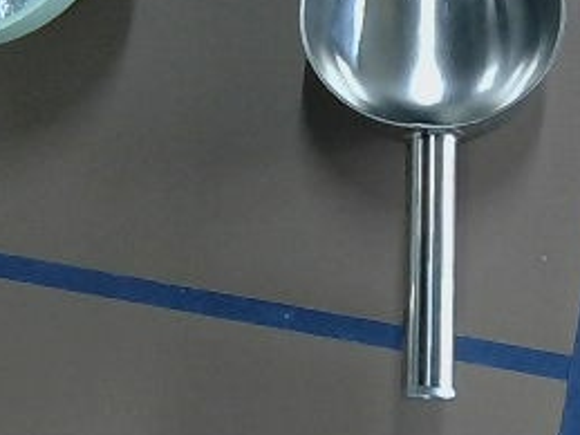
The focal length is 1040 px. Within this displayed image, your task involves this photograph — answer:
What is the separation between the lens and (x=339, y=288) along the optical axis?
1.349ft

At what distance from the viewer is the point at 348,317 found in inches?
16.11

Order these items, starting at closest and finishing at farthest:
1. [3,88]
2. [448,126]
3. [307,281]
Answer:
[448,126] → [307,281] → [3,88]

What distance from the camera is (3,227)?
17.12 inches

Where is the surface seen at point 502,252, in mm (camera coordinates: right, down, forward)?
(84, 14, 403)

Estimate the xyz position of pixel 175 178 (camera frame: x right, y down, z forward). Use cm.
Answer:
(-4.5, -1.6, 42.6)

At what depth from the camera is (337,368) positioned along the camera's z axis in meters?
0.408

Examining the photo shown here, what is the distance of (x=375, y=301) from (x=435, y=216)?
60mm

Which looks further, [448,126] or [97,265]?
[97,265]

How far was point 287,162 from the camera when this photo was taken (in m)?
0.420

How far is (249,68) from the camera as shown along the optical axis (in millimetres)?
427

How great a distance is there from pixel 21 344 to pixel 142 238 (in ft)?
0.207

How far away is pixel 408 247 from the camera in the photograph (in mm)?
364

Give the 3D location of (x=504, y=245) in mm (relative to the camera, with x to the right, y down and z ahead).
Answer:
(85, 11, 403)

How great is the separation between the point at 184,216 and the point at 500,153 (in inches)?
5.08

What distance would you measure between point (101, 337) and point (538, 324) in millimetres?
173

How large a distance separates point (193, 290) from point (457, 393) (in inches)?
4.43

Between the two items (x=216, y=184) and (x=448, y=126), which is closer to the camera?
(x=448, y=126)

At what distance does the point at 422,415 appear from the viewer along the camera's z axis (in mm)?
401

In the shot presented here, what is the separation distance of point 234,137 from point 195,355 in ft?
0.289

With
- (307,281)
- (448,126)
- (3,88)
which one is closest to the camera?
(448,126)

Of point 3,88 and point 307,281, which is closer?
point 307,281

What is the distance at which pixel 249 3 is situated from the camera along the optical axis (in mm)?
430
